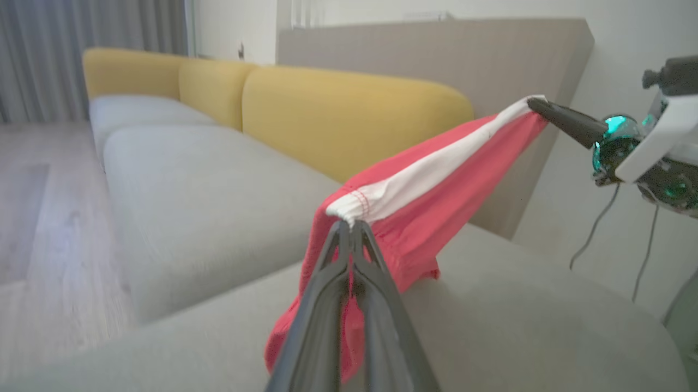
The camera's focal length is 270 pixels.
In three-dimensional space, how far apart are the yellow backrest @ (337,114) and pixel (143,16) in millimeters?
3004mm
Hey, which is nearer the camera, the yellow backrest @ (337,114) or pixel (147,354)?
pixel (147,354)
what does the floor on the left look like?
pale wood-look planks
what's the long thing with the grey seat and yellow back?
a sofa
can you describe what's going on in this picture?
two grippers are holding up a red cloth item with a white band, one from the bottom of the view and one from the right. it's being held over a grey sofa with yellow back cushions. behind that there's a light wall, and a grey curtain hangs at the far left.
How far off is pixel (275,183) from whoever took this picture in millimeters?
726mm
